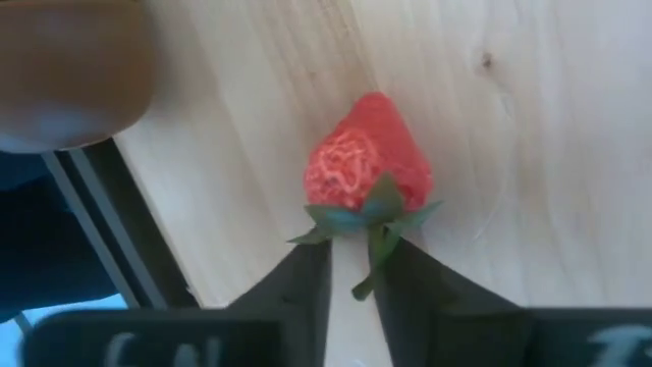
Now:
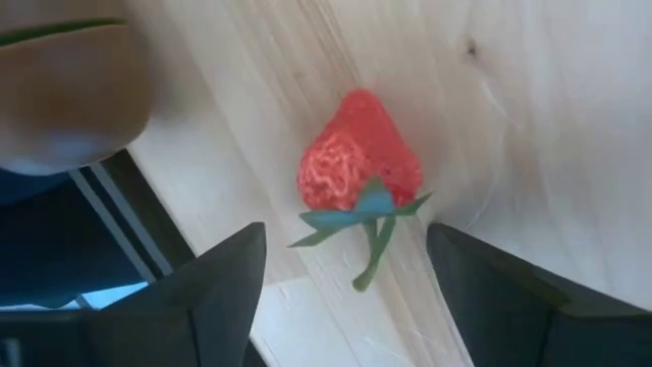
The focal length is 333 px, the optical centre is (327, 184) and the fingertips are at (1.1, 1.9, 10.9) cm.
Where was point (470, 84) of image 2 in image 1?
[482, 95]
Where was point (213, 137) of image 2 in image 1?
[213, 131]
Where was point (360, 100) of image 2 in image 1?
[374, 101]
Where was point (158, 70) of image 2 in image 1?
[166, 58]
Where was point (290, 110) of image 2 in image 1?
[299, 109]
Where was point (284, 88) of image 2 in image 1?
[296, 86]
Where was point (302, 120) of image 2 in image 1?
[310, 120]
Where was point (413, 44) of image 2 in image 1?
[430, 52]
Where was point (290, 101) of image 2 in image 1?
[300, 100]
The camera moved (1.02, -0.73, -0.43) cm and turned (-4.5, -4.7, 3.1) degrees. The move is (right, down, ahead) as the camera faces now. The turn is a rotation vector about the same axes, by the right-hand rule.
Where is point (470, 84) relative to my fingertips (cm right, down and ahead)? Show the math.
Match in image 1: (482, 95)
Lens distortion: small
Without the rotation = (482, 95) rotated by (4.5, 4.7, -3.1) degrees = (515, 52)
Parallax in x = 515 - 470 = 45 px
Pixels from centre = 515 - 327 = 188 px
Depth = (focal length * move right - pixels from centre * move ahead) / parallax = (333 * 1.02 - 188 * (-0.43)) / 45 = (339.66 - (-80.84)) / 45 = 420.5 / 45 = 9.3 cm
Right of the camera = (x - centre x) * depth / focal length = (470 - 327) * 9.3 / 333 = 4.0 cm
Down from the camera = (y - centre y) * depth / focal length = (84 - 184) * 9.3 / 333 = -2.8 cm
Offset = (right, down, depth) - fingertips = (4.0, -2.8, 9.3) - (1.1, 1.9, 10.9) = (2.9, -4.7, -1.6) cm
If I closed now, would that point be between the fingertips? no
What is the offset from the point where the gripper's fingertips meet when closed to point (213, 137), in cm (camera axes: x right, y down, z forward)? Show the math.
Match in image 1: (213, 131)
Lens distortion: small
Without the rotation = (213, 131) rotated by (4.5, 4.7, -3.1) degrees = (238, 111)
Parallax in y = 111 - 137 = -26 px
Pixels from centre = 111 - 184 = -73 px
Depth = (focal length * move down - pixels from centre * move ahead) / parallax = (333 * (-0.73) - (-73) * (-0.43)) / (-26) = (-243.09 - 31.39) / (-26) = -274.48 / (-26) = 10.6 cm
Right of the camera = (x - centre x) * depth / focal length = (213 - 327) * 10.6 / 333 = -3.6 cm
Down from the camera = (y - centre y) * depth / focal length = (137 - 184) * 10.6 / 333 = -1.5 cm
Offset = (right, down, depth) - fingertips = (-3.6, -1.5, 10.6) - (1.1, 1.9, 10.9) = (-4.7, -3.4, -0.3) cm
If I closed now, would that point be between the fingertips? no
